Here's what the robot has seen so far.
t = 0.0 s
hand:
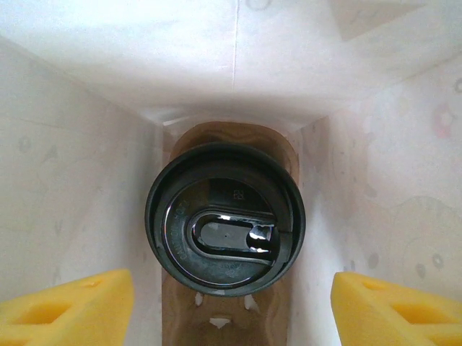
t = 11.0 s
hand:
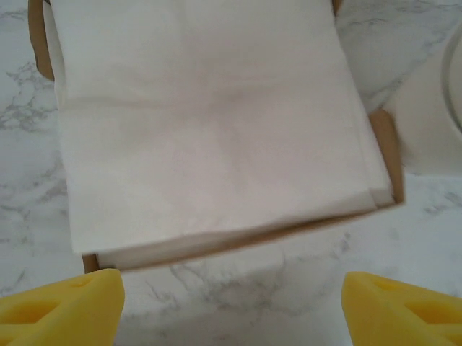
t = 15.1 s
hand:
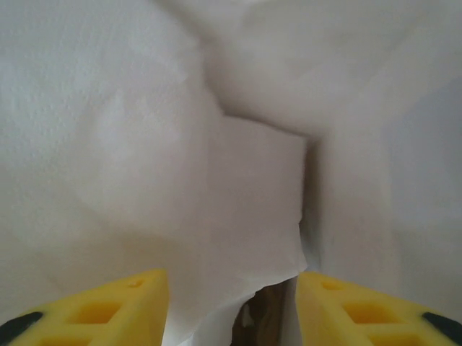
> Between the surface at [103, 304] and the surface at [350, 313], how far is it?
Straight line: 62 mm.
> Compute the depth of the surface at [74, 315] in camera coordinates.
Roughly 66 mm from the viewpoint.
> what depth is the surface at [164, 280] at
Estimated at 88 mm.
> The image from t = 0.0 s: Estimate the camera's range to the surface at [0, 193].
Roughly 75 mm.
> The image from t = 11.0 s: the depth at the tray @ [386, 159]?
188 mm or so.
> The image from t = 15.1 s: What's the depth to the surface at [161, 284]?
Its depth is about 85 mm.
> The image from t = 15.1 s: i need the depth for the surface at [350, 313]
Looks like 71 mm.
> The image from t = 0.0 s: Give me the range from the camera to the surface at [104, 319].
75 mm.
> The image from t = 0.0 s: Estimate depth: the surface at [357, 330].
Somewhere near 76 mm.
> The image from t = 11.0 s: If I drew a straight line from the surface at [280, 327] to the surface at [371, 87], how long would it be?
Straight line: 210 mm.
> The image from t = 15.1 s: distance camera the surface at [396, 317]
About 63 mm from the camera.
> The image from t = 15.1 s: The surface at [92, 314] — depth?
Maybe 71 mm.
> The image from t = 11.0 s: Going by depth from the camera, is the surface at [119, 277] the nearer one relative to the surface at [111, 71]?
Yes
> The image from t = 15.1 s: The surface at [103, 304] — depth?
I'd say 71 mm.
